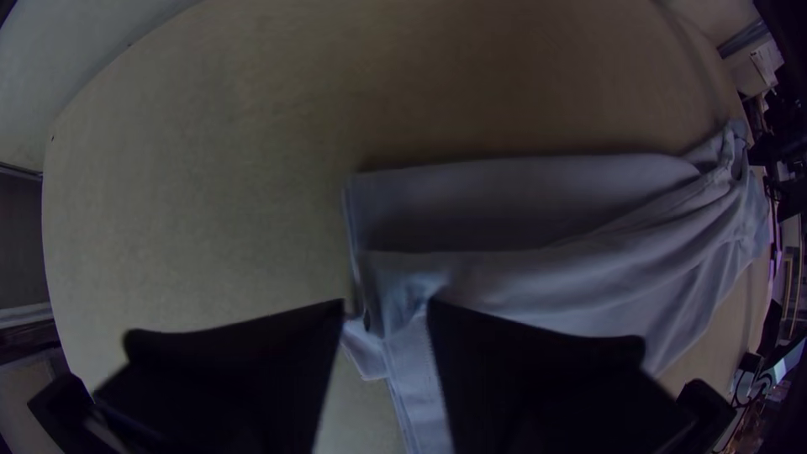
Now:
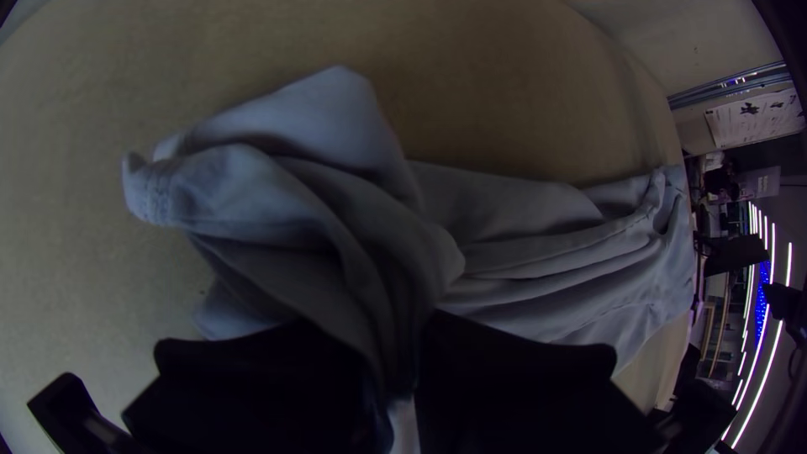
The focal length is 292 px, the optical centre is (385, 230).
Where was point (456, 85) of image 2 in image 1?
[597, 91]
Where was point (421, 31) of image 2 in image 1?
[564, 51]
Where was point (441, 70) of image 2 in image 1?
[586, 81]
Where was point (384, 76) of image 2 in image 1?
[561, 91]
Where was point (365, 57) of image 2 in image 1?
[546, 78]
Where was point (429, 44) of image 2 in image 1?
[573, 60]
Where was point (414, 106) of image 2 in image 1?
[583, 111]
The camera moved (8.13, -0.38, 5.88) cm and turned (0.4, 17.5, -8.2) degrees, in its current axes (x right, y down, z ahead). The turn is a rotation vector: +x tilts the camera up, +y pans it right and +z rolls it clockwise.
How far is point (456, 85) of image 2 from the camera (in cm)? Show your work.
Match in image 1: (597, 91)
Lens distortion: too large to triangulate
Depth by eye ≈ 14.5 cm
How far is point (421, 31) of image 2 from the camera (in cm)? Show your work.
Match in image 1: (564, 51)
Lens distortion: too large to triangulate
Depth by eye ≈ 14.0 cm
